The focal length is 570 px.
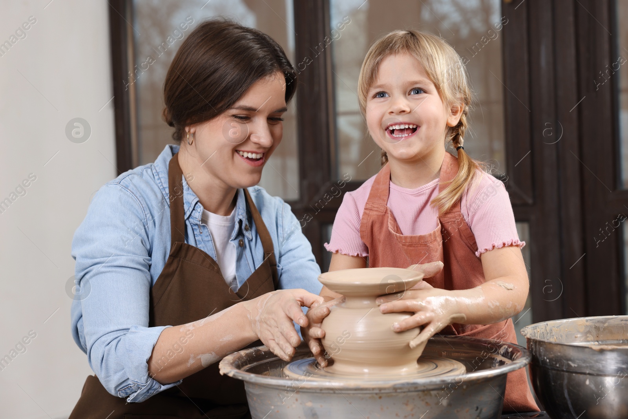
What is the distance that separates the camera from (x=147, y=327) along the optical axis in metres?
1.31

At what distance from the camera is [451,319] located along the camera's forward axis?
40.6 inches

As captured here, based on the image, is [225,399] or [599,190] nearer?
[225,399]

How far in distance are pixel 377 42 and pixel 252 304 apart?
71 cm

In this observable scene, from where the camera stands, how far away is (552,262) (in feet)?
8.61

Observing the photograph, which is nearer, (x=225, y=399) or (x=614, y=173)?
(x=225, y=399)

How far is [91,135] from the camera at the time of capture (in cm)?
329

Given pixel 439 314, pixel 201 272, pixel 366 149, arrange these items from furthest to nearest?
1. pixel 366 149
2. pixel 201 272
3. pixel 439 314

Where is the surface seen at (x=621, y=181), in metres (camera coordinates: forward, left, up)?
(2.54, -1.36, 0.13)

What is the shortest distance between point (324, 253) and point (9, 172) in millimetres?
1612

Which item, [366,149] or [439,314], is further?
[366,149]

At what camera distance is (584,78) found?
2.55 m

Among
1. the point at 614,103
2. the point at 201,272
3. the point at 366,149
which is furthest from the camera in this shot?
the point at 366,149

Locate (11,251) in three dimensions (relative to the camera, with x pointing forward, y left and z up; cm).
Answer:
(273, 144, -20)

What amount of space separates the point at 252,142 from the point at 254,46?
27 centimetres

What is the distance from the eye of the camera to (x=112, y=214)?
1.46 metres

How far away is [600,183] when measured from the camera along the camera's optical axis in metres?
2.54

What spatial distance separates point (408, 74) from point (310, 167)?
1768 mm

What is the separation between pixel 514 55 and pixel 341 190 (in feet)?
3.48

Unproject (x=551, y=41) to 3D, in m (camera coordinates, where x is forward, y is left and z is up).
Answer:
(2.58, -1.07, 0.76)

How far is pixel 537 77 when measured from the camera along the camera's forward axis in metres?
2.61

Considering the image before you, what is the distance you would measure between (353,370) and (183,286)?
0.61 m

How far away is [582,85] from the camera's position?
8.38 feet
